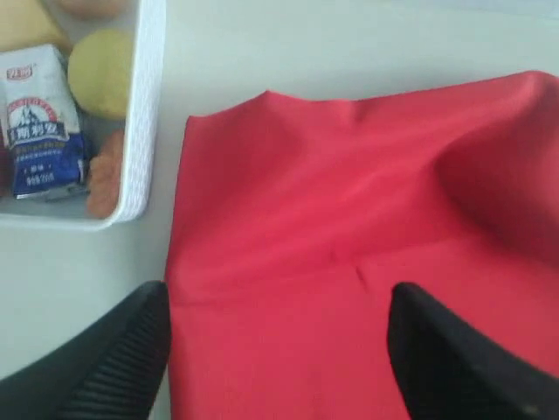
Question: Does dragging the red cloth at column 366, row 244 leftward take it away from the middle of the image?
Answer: No

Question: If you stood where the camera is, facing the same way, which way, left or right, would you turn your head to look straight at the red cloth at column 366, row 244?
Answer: Right

